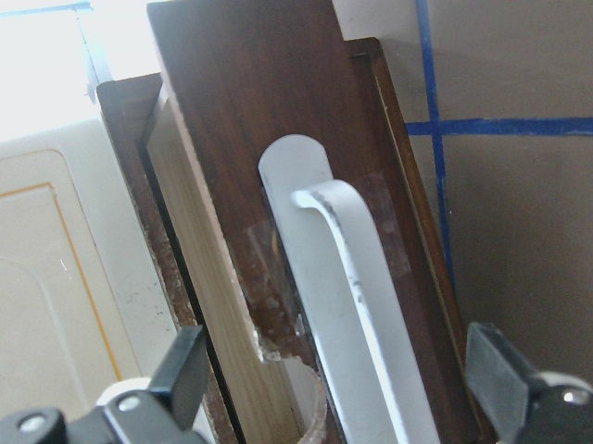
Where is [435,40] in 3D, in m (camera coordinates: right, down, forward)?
(0.085, -0.116, 0.279)

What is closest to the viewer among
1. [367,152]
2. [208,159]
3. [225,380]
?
[208,159]

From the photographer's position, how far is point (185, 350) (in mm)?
121

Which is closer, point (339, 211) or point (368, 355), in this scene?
point (339, 211)

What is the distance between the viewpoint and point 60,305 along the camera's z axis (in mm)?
246

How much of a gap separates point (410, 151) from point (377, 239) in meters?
0.201

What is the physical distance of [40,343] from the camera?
0.791 feet

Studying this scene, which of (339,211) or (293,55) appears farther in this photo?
(293,55)

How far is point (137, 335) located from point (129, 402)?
179 millimetres

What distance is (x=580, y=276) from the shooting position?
0.801ft

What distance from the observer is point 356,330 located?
17.3cm

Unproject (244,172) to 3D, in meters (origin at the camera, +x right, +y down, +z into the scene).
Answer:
(-0.022, -0.018, 0.163)

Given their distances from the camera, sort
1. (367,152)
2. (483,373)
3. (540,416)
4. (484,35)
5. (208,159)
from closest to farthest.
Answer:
(540,416) < (483,373) < (208,159) < (367,152) < (484,35)

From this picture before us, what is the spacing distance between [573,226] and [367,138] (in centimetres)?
13.8

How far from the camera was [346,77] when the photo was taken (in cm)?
18.2

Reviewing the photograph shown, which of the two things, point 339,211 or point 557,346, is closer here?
point 339,211

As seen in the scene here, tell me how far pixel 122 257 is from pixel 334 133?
15.6cm

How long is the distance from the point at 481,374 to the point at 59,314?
8.83 inches

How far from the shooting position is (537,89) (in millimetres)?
229

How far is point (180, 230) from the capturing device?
0.265 meters

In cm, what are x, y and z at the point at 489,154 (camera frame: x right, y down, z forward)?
(11.6, -4.2, 27.1)

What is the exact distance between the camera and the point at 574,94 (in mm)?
214

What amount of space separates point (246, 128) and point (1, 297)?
0.178 m
